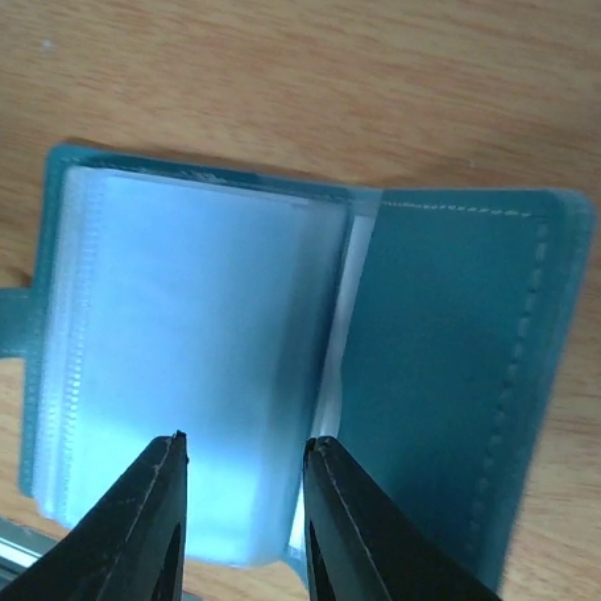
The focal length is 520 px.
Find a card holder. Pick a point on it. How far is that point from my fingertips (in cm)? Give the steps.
Where the fingertips would meet: at (244, 464), depth ≈ 9.5 cm
Card holder: at (249, 311), depth ≈ 12.4 cm
Ahead = object depth − fingertip depth = 12.4 − 9.5 = 2.9 cm
Right of the fingertips ≈ 0.1 cm
Down from the fingertips ≈ -2.7 cm
Straight-line distance = √(ahead² + right² + down²) = √(2.9² + 0.1² + (-2.7)²) = 4.0 cm
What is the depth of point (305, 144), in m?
0.132
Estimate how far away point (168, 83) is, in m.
0.136
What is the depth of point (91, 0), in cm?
13.7
